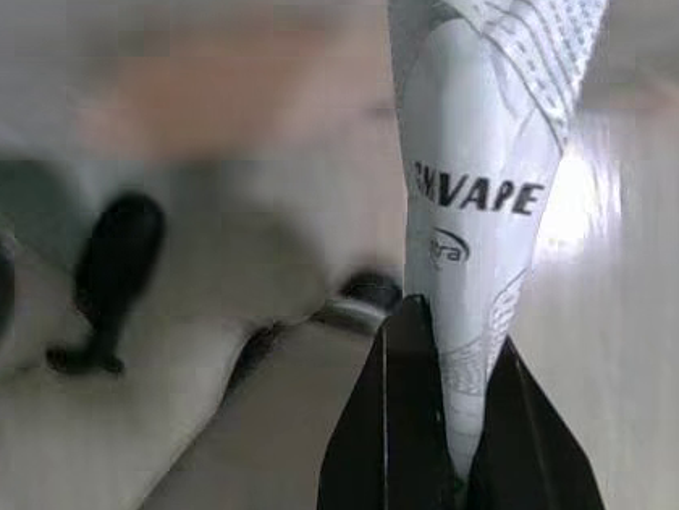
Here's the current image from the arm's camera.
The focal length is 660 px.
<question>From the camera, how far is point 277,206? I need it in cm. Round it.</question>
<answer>Roughly 66 cm from the viewpoint.</answer>
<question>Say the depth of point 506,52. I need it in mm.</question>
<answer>It's roughly 63 mm from the lens.</answer>
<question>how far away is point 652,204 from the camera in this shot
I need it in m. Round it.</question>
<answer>It's about 0.63 m away.</answer>
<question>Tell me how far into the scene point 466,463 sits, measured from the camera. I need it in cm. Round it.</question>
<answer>7 cm from the camera.</answer>
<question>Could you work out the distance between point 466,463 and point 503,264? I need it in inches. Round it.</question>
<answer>1 in or so.</answer>
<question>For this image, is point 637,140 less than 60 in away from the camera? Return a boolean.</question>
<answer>true</answer>
